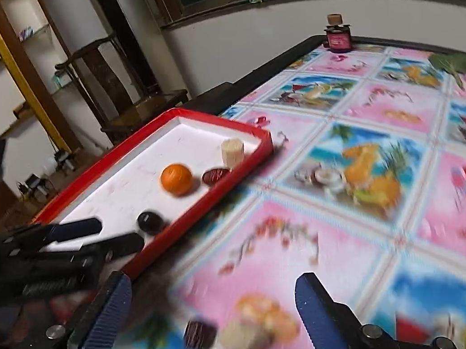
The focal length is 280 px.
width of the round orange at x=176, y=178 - 3.7cm
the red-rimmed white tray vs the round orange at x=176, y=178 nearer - the round orange
